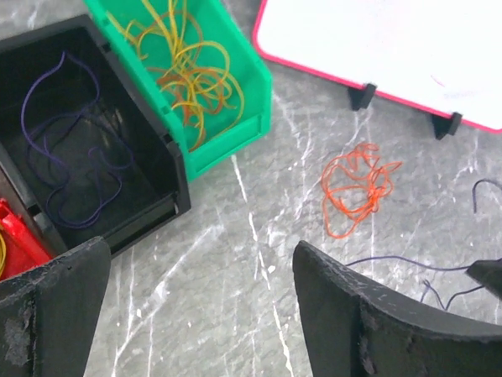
In photo terms, if a rope tied to the pink-framed whiteboard at pixel 452,56 is pulled rightwards, does the pink-framed whiteboard at pixel 452,56 move away from the centre or toward the centre?
(1) away from the centre
(2) toward the centre
1

Suppose two grippers wait at opposite side edges of the image. Which one, left or right, has the longer reach to the pink-framed whiteboard at pixel 452,56?
(1) left
(2) right
1

With col = 1 - int(2 * x / width), which index would the black bin at pixel 91,159 get, column 0 or column 1?
(1) column 1
(2) column 0
1

